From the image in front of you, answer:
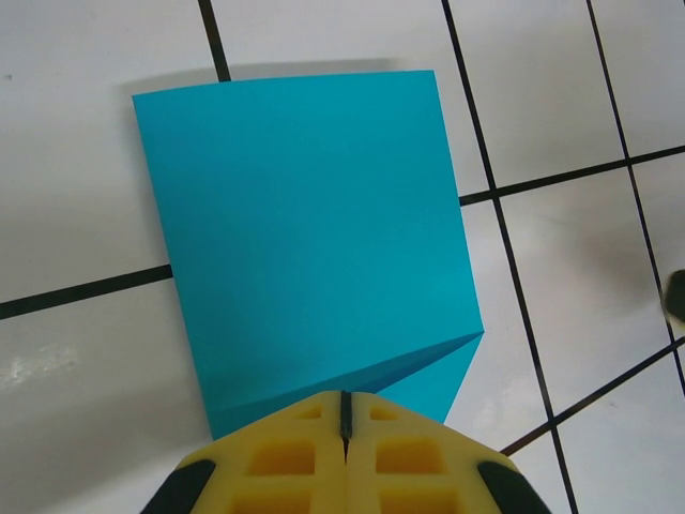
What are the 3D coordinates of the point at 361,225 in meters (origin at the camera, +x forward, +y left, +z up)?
(0.135, -0.007, 0.011)

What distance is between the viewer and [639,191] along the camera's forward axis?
22.2 centimetres

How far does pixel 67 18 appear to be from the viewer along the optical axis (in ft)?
0.374

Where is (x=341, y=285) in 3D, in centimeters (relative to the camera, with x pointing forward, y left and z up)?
(13.2, 0.0, -0.8)

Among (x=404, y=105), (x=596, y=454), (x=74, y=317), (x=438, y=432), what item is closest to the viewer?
(x=438, y=432)

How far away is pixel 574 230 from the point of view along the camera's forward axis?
0.643ft

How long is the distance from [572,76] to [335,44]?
0.426 feet

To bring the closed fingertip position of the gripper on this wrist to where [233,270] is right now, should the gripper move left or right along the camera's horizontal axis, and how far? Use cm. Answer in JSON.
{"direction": "left", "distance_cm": 3.1}

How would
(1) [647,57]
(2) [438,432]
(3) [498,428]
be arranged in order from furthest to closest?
1. (1) [647,57]
2. (3) [498,428]
3. (2) [438,432]

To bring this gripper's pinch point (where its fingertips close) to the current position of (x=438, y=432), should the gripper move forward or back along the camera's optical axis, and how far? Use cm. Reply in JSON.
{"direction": "back", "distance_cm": 2.1}

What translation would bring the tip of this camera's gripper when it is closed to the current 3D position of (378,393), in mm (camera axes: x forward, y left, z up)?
(39, -10, -8)

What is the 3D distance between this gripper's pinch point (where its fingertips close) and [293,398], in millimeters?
35

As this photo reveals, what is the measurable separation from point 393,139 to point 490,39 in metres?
0.086

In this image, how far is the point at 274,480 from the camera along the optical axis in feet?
0.195

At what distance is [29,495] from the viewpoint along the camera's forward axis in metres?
0.101

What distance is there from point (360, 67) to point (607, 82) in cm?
15.0

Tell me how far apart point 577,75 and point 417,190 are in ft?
0.430

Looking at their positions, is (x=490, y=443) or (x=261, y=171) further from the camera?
(x=490, y=443)

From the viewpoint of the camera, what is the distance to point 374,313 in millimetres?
135

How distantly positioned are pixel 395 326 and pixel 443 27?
0.409ft

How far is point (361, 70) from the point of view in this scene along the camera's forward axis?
6.05 inches

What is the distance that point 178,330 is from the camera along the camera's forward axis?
0.119m

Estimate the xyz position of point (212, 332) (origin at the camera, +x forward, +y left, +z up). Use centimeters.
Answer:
(11.7, 3.5, -2.0)

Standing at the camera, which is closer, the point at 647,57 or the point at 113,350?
the point at 113,350

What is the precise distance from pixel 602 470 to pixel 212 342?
184 millimetres

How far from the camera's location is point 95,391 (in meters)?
0.109

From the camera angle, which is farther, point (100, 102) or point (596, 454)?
point (596, 454)
